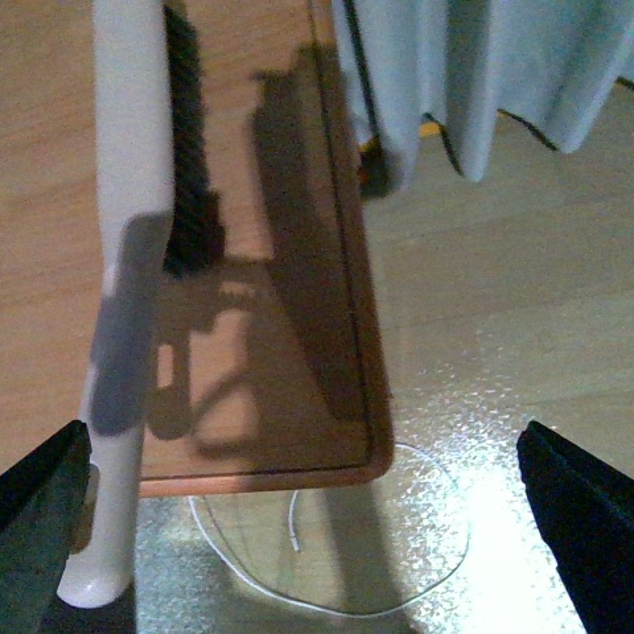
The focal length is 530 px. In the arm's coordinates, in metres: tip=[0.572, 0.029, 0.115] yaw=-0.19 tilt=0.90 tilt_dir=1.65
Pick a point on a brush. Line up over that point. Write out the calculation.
Brush: at (131, 263)
Going straight down, the gripper lands at: (382, 478)
Error right in the picture ≈ -0.086 m
Error up in the picture ≈ 0.081 m
Picture right, in the arm's axes = (cos(yaw), sin(yaw)) = (cos(-0.19), sin(-0.19)) = (0.982, -0.189)
Picture up, in the arm's axes = (-sin(yaw), cos(yaw)) = (0.189, 0.982)
Move = error right * picture right + error up * picture up = -0.086 * (0.982, -0.189) + 0.081 * (0.189, 0.982) = (-0.069, 0.096) m
New position = tip + move = (0.572, 0.029) + (-0.069, 0.096) = (0.503, 0.125) m
Length of the move = sqrt((-0.069)^2 + 0.096^2) = 0.118 m
Lined up before moving (within 0.02 m)? 0.118 >= 0.02, so no
